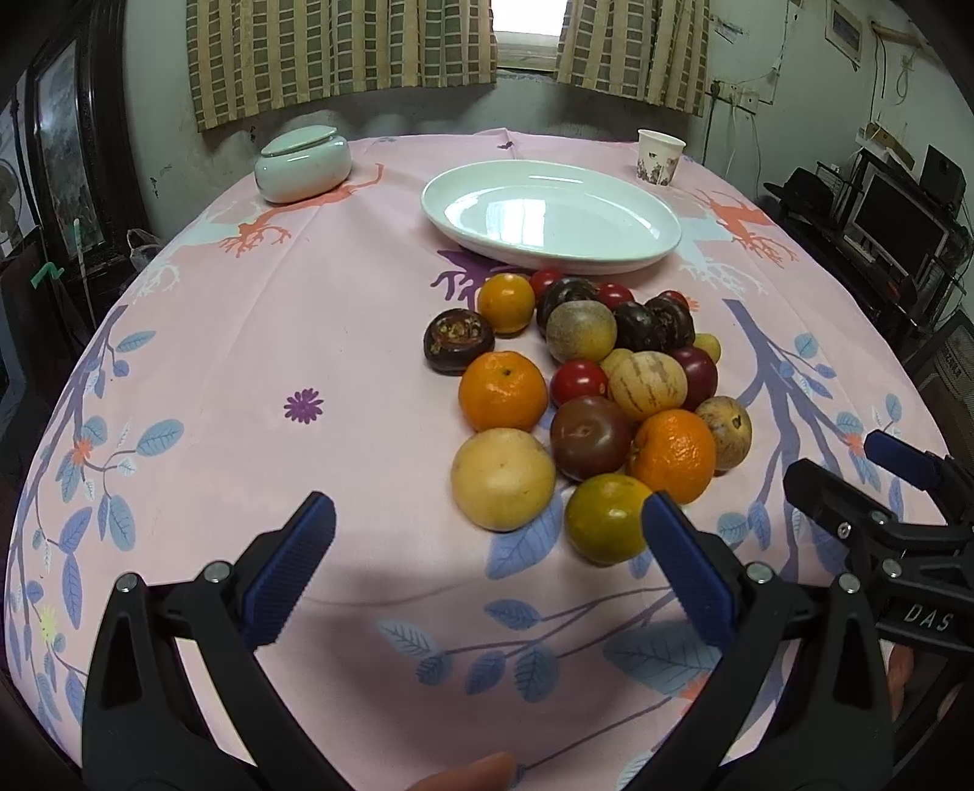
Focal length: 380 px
### If the white jar tows the pale yellow round fruit seen at 502,476 behind it, which way is the pair heading in the image, left or right?
A. right B. left
B.

### Of the statements the white jar is nearer or the pale yellow round fruit seen at 502,476 is nearer, regarding closeness to the lens, which one is an error?
A. the white jar is nearer B. the pale yellow round fruit is nearer
A.

### If a sheet slid horizontally across the camera's lens and covered the white jar before the pale yellow round fruit seen at 502,476, which side did it come in from, right or left?
A. right B. left
B.

### With one ping from a sonar on the camera, would it pick up the echo off the white jar before the one off the pale yellow round fruit seen at 502,476?
A. no B. yes
A.

